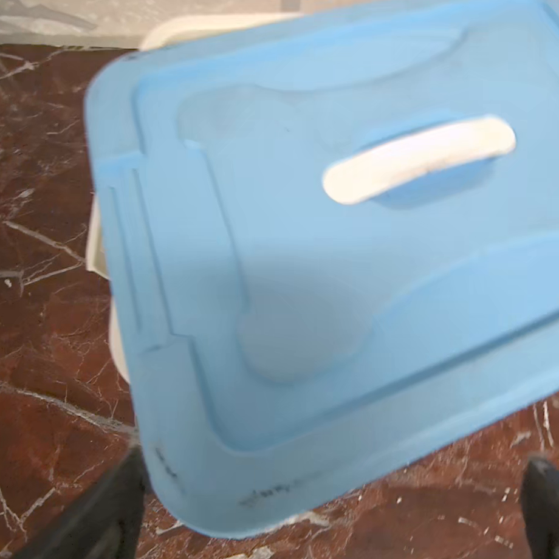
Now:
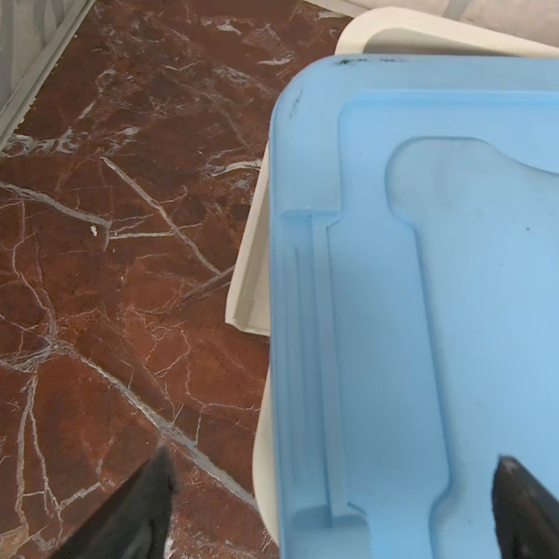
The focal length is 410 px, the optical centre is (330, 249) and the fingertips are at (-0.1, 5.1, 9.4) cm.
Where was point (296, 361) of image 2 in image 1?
[121, 256]
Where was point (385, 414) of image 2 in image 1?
[193, 271]
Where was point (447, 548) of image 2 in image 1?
[246, 339]
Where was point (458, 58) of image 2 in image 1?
[219, 34]
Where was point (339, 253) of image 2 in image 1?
[146, 180]
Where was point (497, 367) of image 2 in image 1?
[274, 221]
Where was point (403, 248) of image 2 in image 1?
[195, 165]
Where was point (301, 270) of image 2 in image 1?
[117, 198]
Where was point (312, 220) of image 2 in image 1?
[122, 166]
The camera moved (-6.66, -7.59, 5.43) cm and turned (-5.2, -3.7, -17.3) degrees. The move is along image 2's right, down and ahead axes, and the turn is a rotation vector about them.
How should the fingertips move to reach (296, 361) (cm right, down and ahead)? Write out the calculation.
Same point in image 1: (121, 256)
Lens distortion: small
With the camera's turn undone = (121, 256) rotated by (5.2, 3.7, 17.3) degrees = (164, 162)
Disparity in y = 162 - 361 = -199 px
Pixels from centre = 162 - 249 = -87 px
Depth = (focal length * move down - pixels from centre * move ahead) / disparity = (410 * (-7.59) - (-87) * 5.43) / (-199) = (-3111.9 - (-472.41)) / (-199) = -2639.49 / (-199) = 13.3 cm
Right of the camera ≈ -1.1 cm
Down from the camera ≈ 3.4 cm
Offset = (right, down, depth) - fingertips = (-1.1, 3.4, 13.3) - (-0.1, 5.1, 9.4) = (-1.0, -1.7, 3.9) cm
Between the fingers? no
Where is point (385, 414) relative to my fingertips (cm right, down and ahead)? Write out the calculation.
Same point in image 1: (193, 271)
Lens distortion: small
With the camera's turn undone = (193, 271) rotated by (5.2, 3.7, 17.3) degrees = (226, 197)
Disparity in y = 197 - 414 = -217 px
Pixels from centre = 197 - 249 = -52 px
Depth = (focal length * move down - pixels from centre * move ahead) / disparity = (410 * (-7.59) - (-52) * 5.43) / (-217) = (-3111.9 - (-282.36)) / (-217) = -2829.54 / (-217) = 13.0 cm
Right of the camera ≈ 1.7 cm
Down from the camera ≈ 4.9 cm
Offset = (right, down, depth) - fingertips = (1.7, 4.9, 13.0) - (-0.1, 5.1, 9.4) = (1.8, -0.2, 3.6) cm
Between the fingers? no
